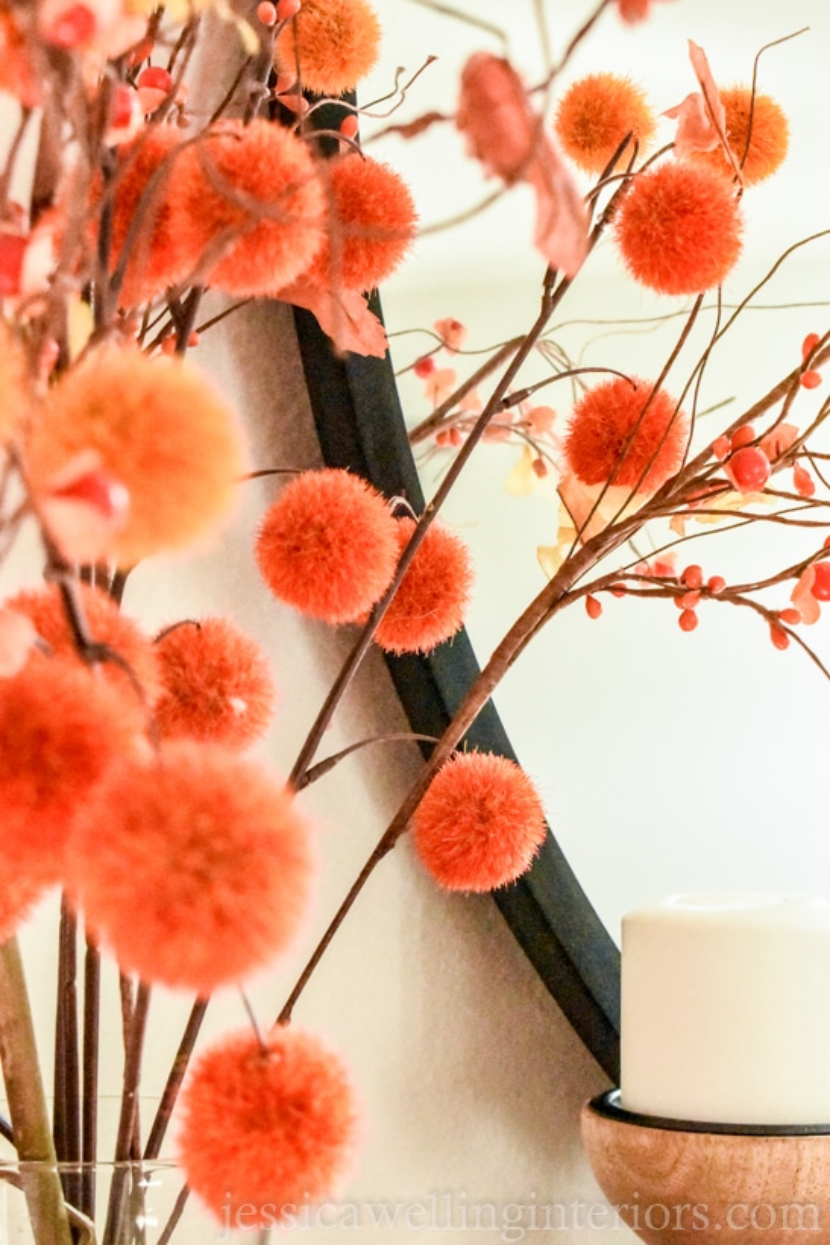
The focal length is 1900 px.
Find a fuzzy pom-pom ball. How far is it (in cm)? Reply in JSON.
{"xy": [191, 867], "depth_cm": 33.1}
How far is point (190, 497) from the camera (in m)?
0.332
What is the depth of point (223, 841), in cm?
33.4
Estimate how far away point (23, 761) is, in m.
0.349
